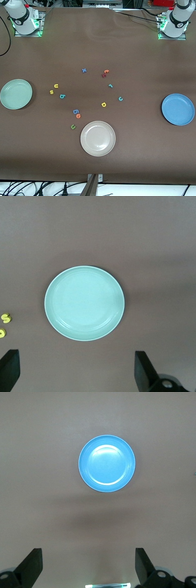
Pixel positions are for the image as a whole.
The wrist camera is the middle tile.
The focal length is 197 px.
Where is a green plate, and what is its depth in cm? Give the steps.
Location: (84, 302)
Opposite edges: (44, 303), (124, 303)
Apparent span = 124 − 44 = 80 px
Actual span ≈ 19.9 cm
Depth = focal length × actual span / apparent span = 197 × 19.9 / 80 = 49.0 cm
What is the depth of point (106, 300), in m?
0.50
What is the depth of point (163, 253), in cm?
48.0
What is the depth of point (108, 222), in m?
0.46
